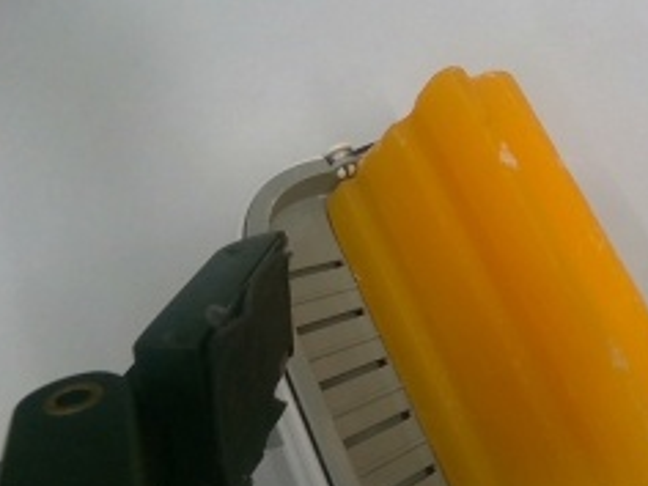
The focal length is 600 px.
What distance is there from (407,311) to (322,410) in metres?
0.035

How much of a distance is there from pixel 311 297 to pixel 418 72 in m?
0.116

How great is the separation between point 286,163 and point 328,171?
0.168 feet

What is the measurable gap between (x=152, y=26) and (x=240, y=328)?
21.5 cm

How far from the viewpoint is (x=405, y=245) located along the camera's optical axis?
0.549ft

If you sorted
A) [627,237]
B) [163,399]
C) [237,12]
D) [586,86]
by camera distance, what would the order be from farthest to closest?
[237,12], [586,86], [627,237], [163,399]

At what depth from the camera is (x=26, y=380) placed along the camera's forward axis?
220mm

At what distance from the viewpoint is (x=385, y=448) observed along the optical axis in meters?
0.164

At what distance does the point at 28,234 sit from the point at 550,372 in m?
0.190

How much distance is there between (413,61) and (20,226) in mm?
161

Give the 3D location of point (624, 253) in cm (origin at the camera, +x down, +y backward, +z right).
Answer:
(0.4, -21.3, 11.5)

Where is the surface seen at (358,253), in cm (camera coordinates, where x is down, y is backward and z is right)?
(0.3, -17.8, 1.1)

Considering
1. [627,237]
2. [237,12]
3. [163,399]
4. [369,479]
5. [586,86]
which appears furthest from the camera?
[237,12]

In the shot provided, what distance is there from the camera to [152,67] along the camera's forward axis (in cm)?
25.3

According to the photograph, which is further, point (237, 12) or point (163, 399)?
point (237, 12)

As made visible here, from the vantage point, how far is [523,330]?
0.467 feet

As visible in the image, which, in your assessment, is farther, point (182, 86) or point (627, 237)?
point (182, 86)

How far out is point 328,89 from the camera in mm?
244

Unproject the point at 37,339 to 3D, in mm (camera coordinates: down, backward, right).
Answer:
(33, -224, -97)

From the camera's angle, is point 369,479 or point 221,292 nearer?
point 221,292

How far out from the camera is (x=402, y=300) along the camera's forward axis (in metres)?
0.168

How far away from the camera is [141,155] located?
0.793 feet

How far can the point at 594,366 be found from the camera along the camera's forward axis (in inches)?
5.10
